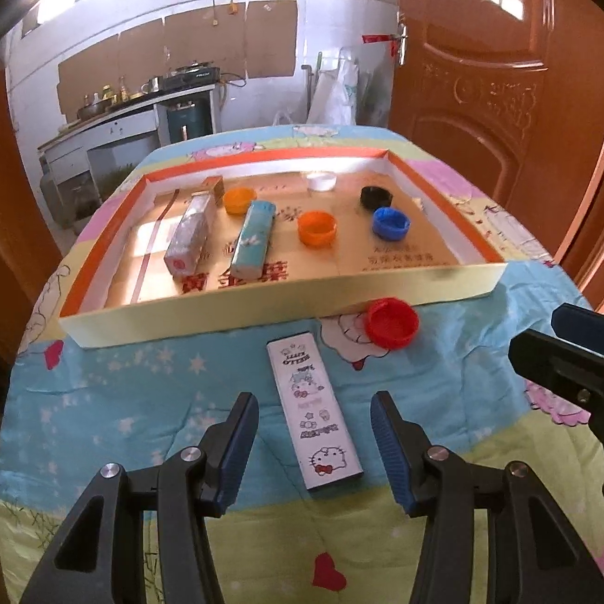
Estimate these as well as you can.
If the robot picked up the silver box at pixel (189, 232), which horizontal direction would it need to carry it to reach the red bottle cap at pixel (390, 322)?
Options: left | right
right
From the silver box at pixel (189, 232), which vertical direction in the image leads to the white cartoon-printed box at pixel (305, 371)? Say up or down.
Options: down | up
down
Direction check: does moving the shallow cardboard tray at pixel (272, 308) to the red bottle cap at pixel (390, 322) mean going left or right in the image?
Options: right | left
right
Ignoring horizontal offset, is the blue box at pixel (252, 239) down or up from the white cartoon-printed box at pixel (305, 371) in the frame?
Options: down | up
up
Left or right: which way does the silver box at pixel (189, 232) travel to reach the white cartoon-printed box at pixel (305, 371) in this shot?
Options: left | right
right
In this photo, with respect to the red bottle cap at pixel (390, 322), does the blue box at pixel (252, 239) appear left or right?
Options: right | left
left
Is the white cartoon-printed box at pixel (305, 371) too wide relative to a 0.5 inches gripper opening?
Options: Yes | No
Yes
